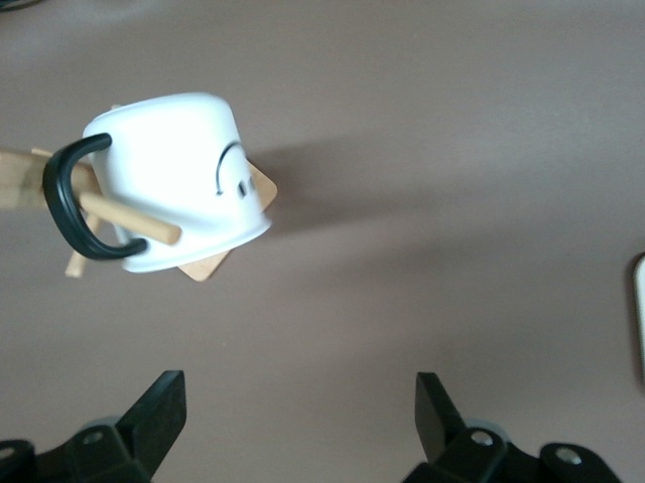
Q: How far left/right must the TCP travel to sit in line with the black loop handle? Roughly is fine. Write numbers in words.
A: twelve centimetres left
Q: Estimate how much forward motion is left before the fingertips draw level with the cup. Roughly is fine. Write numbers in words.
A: five centimetres
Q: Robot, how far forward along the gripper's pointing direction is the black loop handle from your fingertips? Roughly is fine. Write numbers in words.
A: three centimetres
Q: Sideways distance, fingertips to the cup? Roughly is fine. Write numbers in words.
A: seven centimetres left
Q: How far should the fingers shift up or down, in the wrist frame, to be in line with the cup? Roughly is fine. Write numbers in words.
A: eleven centimetres up
